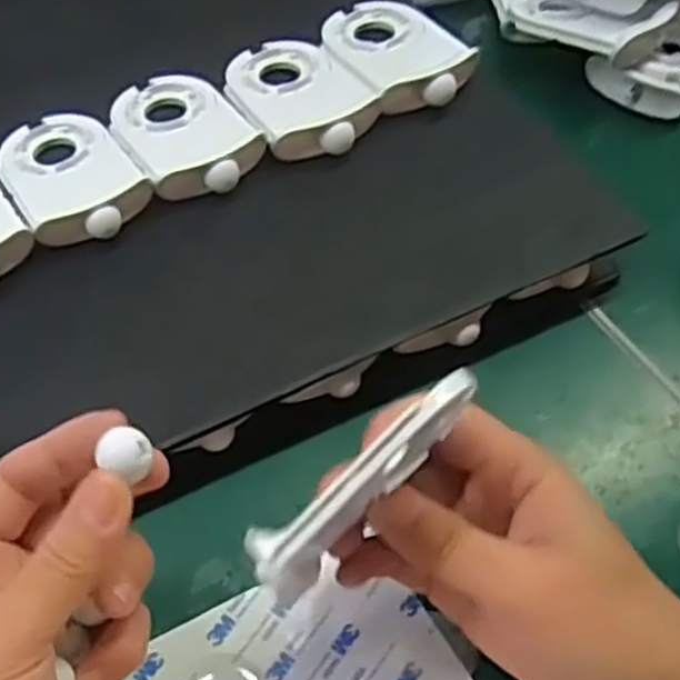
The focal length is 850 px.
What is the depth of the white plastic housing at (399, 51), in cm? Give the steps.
Endpoints: (330, 16), (452, 100)
True span: about 7.5 cm
Span in pixels = sqrt((452 - 330)^2 + (100 - 16)^2) = 148 px
Distance from the camera = focal length * true span / span in pixels = 850 * 7.5 / 148 = 43.1 cm
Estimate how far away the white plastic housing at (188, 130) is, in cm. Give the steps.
Endpoints: (128, 88), (231, 191)
True span: about 7.0 cm
Span in pixels = sqrt((231 - 128)^2 + (191 - 88)^2) = 146 px
Distance from the camera = focal length * true span / span in pixels = 850 * 7.0 / 146 = 40.8 cm
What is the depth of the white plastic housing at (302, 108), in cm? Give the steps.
Endpoints: (240, 53), (348, 151)
True span: about 7.1 cm
Span in pixels = sqrt((348 - 240)^2 + (151 - 53)^2) = 146 px
Distance from the camera = focal length * true span / span in pixels = 850 * 7.1 / 146 = 41.3 cm
